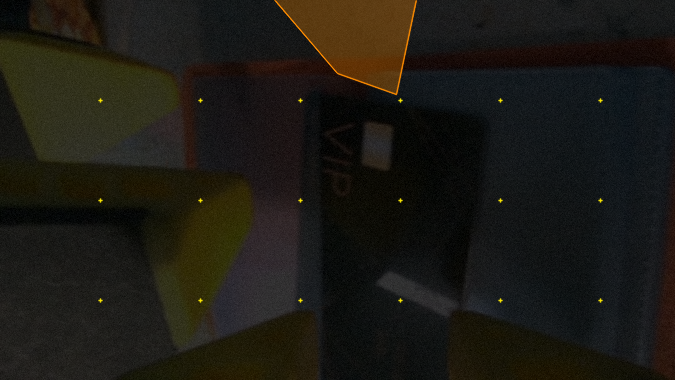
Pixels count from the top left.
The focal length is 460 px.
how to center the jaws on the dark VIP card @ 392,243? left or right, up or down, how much The end effector points straight at the dark VIP card @ 392,243 after shifting 0.1 inches to the right and 0.2 inches up.
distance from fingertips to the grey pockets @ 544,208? The Euclidean distance from the gripper fingertips to the grey pockets @ 544,208 is 1.6 inches.
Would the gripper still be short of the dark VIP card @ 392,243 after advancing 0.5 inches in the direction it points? Yes.
